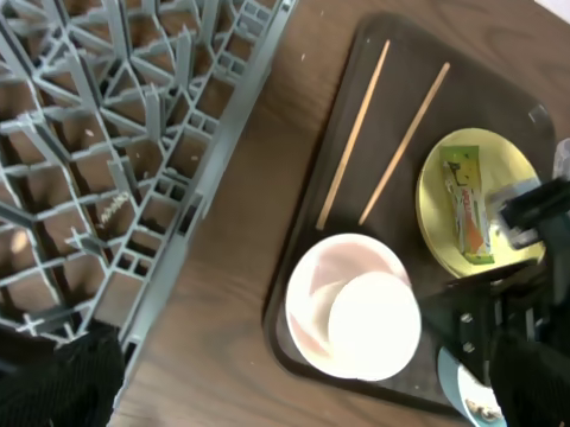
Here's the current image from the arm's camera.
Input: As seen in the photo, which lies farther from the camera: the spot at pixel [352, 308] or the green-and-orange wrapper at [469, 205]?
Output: green-and-orange wrapper at [469, 205]
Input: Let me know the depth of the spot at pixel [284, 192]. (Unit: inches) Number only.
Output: 14.7
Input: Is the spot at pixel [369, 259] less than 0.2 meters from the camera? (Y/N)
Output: N
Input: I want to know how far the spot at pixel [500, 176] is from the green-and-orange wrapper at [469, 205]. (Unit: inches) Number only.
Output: 2.2
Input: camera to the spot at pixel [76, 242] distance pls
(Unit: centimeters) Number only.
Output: 29.7
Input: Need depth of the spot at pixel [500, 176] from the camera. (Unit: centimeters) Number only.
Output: 42.8
